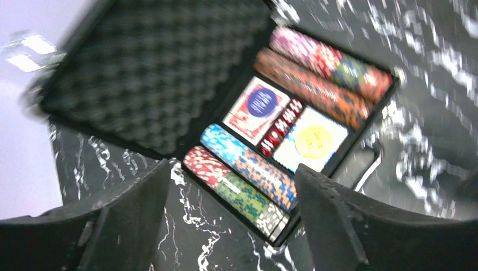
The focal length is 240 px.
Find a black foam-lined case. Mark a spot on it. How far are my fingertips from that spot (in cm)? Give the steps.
Where the fingertips would meet: pixel (230, 167), depth ≈ 14.9 cm
Black foam-lined case: pixel (148, 80), depth ≈ 30.1 cm
Ahead = object depth − fingertip depth = 30.1 − 14.9 = 15.2 cm
Right of the fingertips ≈ -10.4 cm
Down from the fingertips ≈ -8.9 cm
Straight-line distance = √(ahead² + right² + down²) = √(15.2² + (-10.4)² + (-8.9)²) = 20.5 cm
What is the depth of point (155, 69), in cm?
30.2
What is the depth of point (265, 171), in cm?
33.6
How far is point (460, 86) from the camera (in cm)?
32.7
